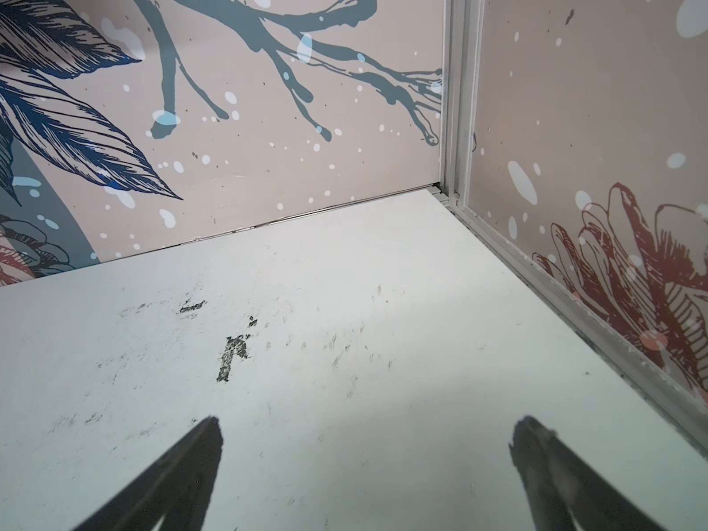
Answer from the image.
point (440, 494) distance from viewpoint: 0.170 m
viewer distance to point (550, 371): 0.214 m
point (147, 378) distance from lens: 0.266 m
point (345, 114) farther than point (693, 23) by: 0.263 m
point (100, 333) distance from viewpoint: 0.318 m
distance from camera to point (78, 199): 0.427 m
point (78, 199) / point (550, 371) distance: 0.586 m
